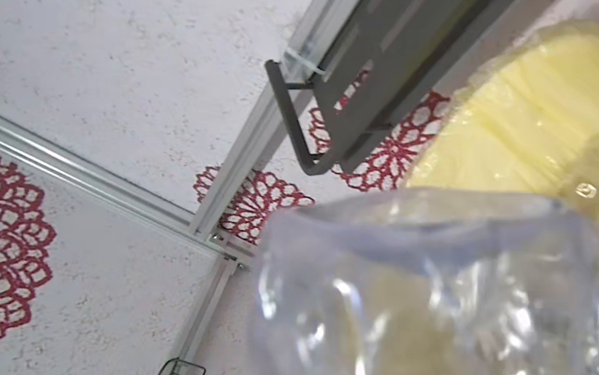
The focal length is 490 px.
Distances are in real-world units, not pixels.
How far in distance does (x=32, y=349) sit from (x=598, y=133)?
74.3cm

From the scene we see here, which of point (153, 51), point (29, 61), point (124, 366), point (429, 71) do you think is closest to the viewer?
point (429, 71)

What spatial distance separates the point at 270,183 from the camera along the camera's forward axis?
29.05 inches

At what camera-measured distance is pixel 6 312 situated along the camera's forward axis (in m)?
0.763

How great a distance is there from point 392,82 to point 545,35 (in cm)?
13.6

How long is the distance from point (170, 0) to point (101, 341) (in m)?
0.459

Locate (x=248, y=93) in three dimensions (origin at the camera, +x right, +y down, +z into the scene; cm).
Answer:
(-4.8, -9.6, 61.7)

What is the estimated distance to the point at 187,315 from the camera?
2.701 ft

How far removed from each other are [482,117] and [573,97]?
76mm

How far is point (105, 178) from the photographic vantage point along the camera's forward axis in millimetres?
857

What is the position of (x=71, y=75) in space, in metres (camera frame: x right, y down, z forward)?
(-0.251, -0.116, 0.711)

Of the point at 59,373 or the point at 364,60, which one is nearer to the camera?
the point at 364,60

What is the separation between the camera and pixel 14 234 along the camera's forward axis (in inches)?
31.81

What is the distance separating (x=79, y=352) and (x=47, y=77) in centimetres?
33.5

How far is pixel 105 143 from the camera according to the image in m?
0.803

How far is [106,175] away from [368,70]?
54.1cm

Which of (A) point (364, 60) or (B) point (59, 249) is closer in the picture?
(A) point (364, 60)

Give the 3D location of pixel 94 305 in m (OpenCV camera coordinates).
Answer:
(-0.276, 0.164, 0.798)

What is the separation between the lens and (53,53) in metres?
0.691

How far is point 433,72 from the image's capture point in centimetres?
36.3

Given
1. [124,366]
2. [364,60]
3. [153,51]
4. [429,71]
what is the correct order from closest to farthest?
[429,71] < [364,60] < [153,51] < [124,366]

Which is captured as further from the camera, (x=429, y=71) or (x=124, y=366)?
(x=124, y=366)

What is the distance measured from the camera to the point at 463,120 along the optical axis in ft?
1.231
